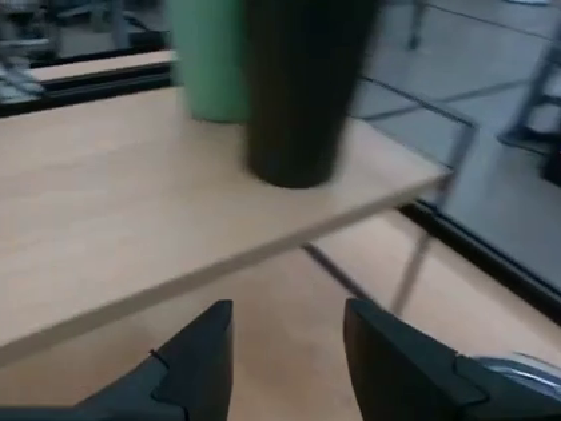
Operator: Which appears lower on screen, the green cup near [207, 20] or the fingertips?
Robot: the fingertips
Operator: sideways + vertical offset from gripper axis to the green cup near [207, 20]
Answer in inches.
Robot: 1.3 inches to the left, 3.5 inches up
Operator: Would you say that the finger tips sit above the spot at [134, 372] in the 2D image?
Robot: yes
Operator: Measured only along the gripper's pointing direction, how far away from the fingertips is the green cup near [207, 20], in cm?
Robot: around 18.0 centimetres
